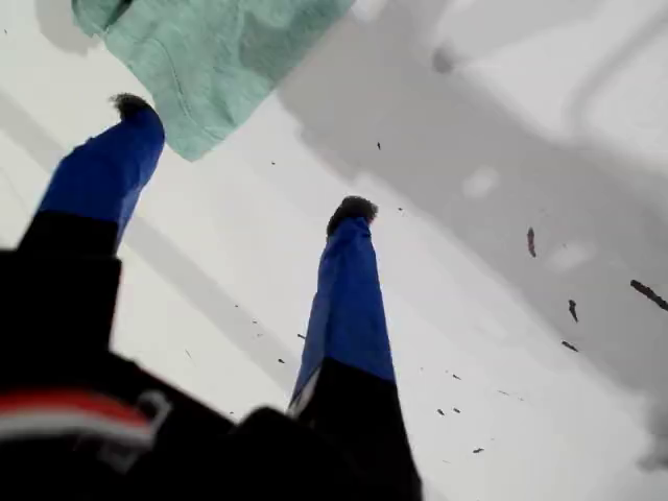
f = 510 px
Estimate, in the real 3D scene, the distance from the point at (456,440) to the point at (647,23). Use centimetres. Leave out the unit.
18.8
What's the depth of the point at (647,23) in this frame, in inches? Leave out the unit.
5.0
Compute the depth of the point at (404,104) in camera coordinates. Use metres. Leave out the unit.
0.167
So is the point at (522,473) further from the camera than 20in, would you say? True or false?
false
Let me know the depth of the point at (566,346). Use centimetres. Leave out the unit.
19.0
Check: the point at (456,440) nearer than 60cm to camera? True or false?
true
